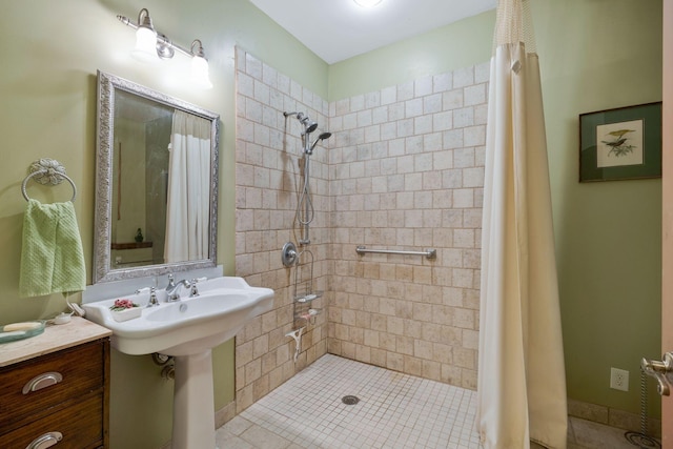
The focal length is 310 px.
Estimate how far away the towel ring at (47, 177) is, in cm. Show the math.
Edge pixels: (20, 188), (76, 188)
Real span ≈ 21.6 cm
Span in the image = 76 − 20 = 56 px
Distance = focal length × real span ÷ span in the image = 310 × 21.6 ÷ 56 = 119.6 cm
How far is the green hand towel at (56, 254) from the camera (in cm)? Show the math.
Edge pixels: (53, 202), (53, 294)
Real span ≈ 34.1 cm
Span in the image = 294 − 202 = 92 px
Distance = focal length × real span ÷ span in the image = 310 × 34.1 ÷ 92 = 114.9 cm
